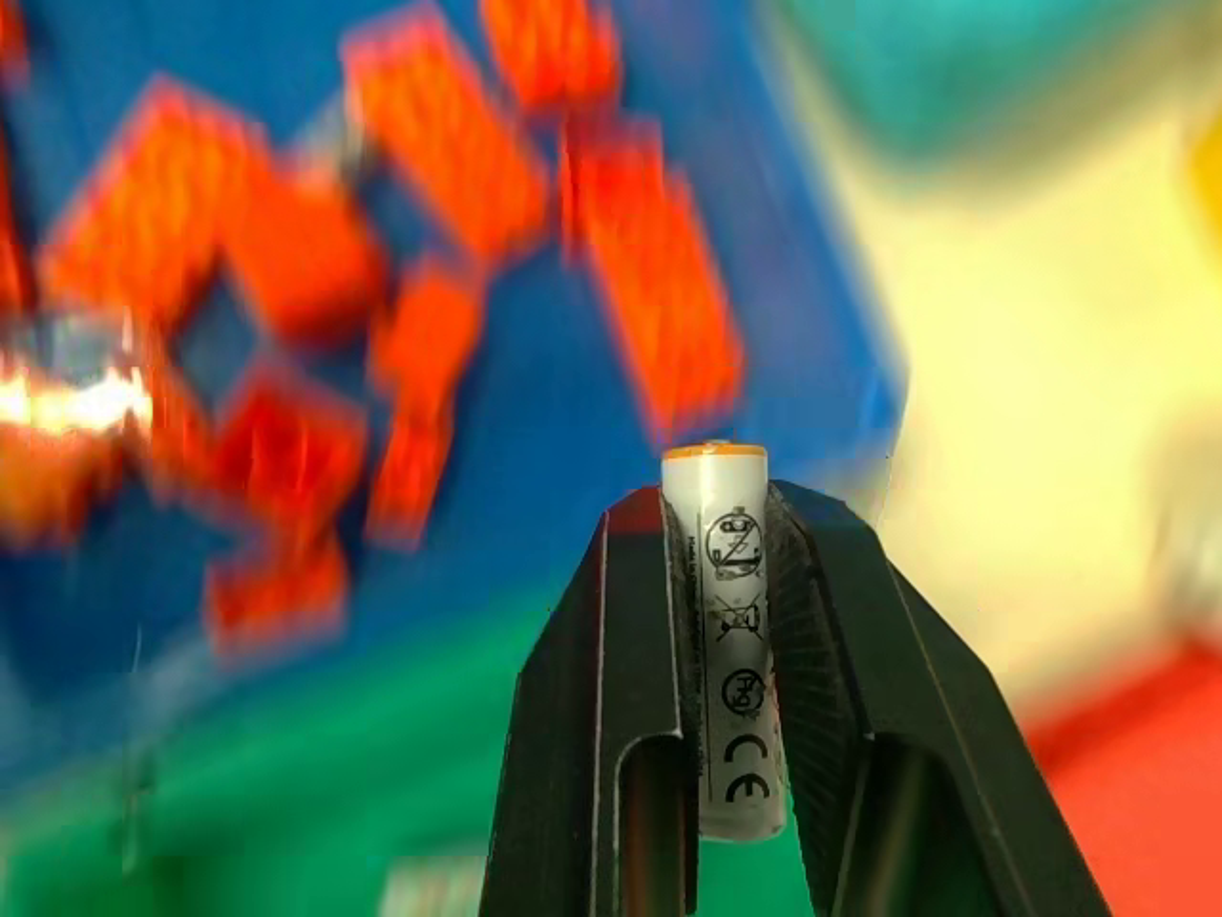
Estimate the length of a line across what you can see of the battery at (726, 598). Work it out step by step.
Real span ≈ 4.7 cm
Endpoints: (712, 443), (748, 841)
Apparent span = sqrt((748 - 712)^2 + (841 - 443)^2) = 400 px
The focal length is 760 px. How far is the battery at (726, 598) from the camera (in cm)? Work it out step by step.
Distance = focal length * real span / apparent span = 760 * 4.7 / 400 = 8.9 cm
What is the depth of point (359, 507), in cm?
19.1
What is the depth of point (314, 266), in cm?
19.8
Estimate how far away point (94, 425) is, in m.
0.183
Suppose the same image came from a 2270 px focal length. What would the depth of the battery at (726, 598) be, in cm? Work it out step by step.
Distance = focal length * real span / apparent span = 2270 * 4.7 / 400 = 26.7 cm
